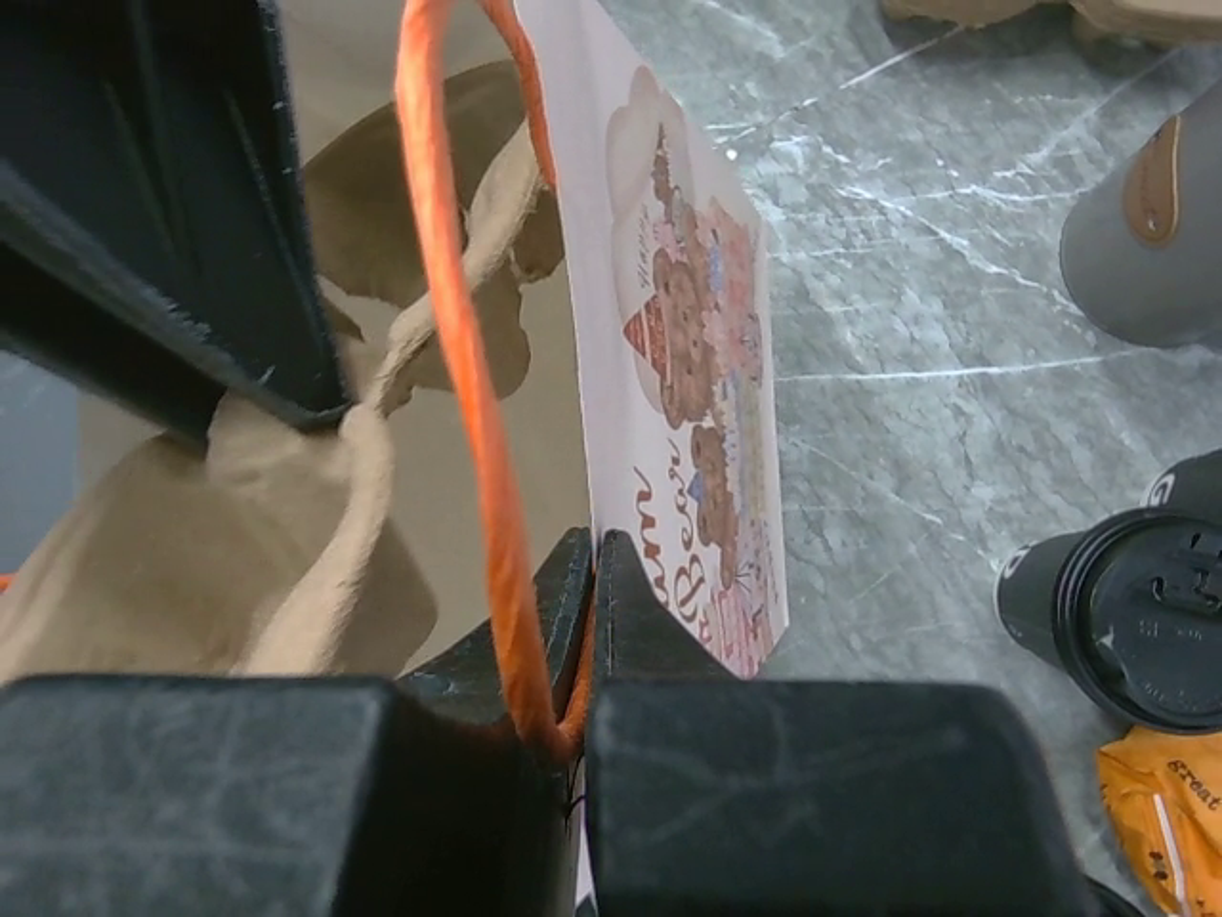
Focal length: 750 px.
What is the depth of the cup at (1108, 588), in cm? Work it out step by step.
Actual span ≈ 7.6 cm
Edges: (1108, 520), (1108, 711)
Span in the image = 711 - 520 = 191 px
Distance = focal length * actual span / span in the image = 750 * 7.6 / 191 = 29.8 cm
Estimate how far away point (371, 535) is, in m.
0.122
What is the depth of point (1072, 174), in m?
0.430
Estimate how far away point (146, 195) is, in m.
0.123
